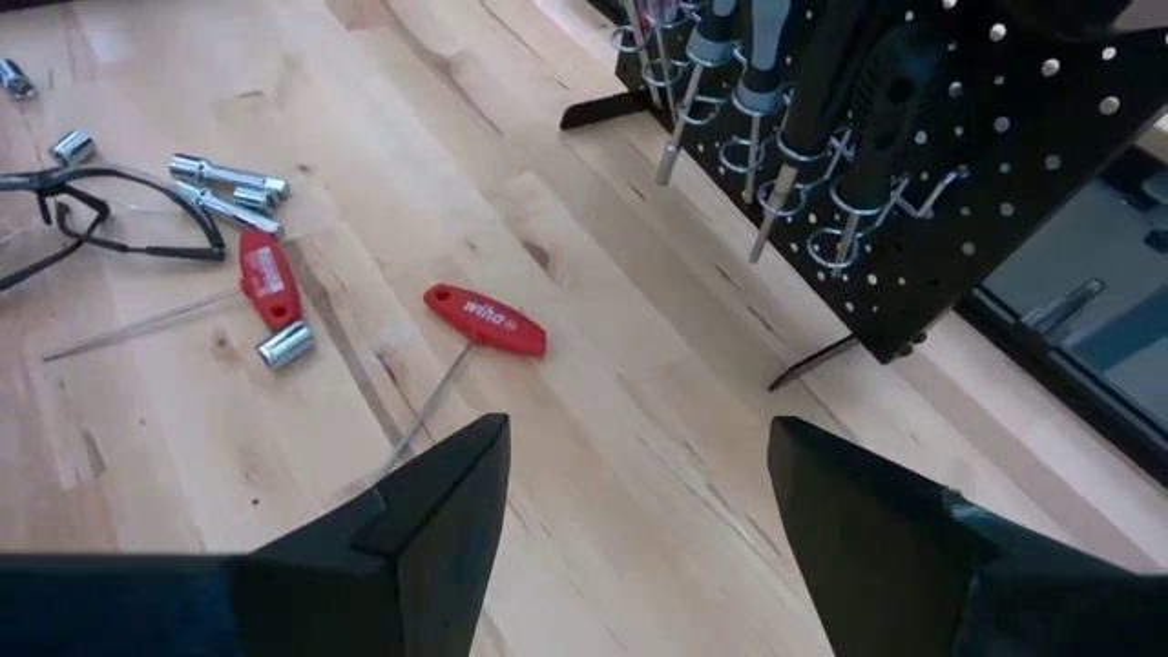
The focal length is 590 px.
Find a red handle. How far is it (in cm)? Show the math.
Location: (480, 318)
Edge pixels: (427, 292), (545, 351)
Size in pixels = sqrt((545 - 427)**2 + (351 - 292)**2) = 132 px
Physical size ~ 7.7 cm
Distance = focal length * physical size / size in pixels = 590 * 7.7 / 132 = 34.4 cm
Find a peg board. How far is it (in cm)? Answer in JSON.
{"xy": [1044, 103], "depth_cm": 23.2}
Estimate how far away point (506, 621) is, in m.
0.259
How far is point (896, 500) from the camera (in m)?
0.071
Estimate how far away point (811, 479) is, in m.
0.089
